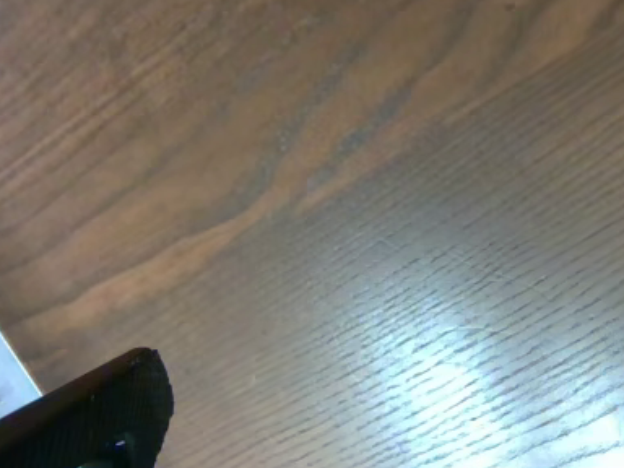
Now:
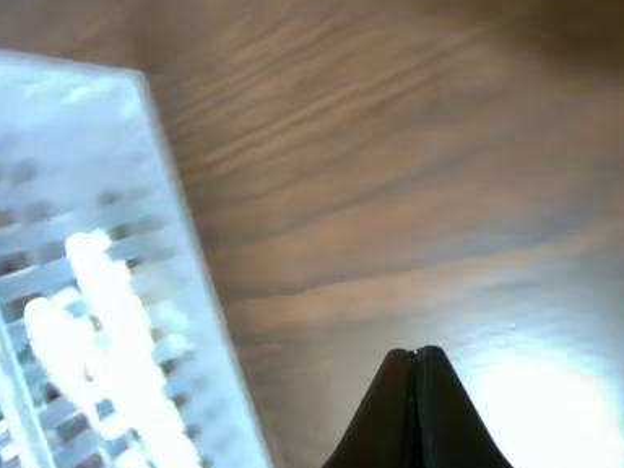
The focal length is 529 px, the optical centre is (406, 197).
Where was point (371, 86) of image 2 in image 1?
[85, 118]
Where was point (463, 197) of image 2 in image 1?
[178, 190]
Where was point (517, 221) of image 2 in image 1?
[221, 199]
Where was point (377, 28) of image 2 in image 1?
[78, 70]
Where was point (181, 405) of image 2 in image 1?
out of view
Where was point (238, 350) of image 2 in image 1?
[32, 365]
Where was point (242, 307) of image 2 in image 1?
[28, 325]
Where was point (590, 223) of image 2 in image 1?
[271, 189]
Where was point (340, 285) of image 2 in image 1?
[104, 283]
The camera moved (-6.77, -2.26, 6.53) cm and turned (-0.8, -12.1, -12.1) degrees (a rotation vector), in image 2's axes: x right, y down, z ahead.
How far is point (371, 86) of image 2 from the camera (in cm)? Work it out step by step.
Same point in image 1: (85, 118)
Lens distortion: small
Without the rotation = (85, 118) rotated by (0.8, 12.1, 12.1) degrees = (242, 69)
Disparity in x = 242 - 371 = -129 px
Pixels from centre = 242 - 406 = -164 px
Depth = (focal length * move right - pixels from centre * move ahead) / disparity = (529 * (-6.77) - (-164) * 6.53) / (-129) = (-3581.33 - (-1070.92)) / (-129) = -2510.41 / (-129) = 19.5 cm
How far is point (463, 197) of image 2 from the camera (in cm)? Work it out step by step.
Same point in image 1: (178, 190)
Lens distortion: small
Without the rotation = (178, 190) rotated by (0.8, 12.1, 12.1) degrees = (307, 150)
Disparity in x = 307 - 463 = -156 px
Pixels from centre = 307 - 406 = -99 px
Depth = (focal length * move right - pixels from centre * move ahead) / disparity = (529 * (-6.77) - (-99) * 6.53) / (-156) = (-3581.33 - (-646.47)) / (-156) = -2934.86 / (-156) = 18.8 cm
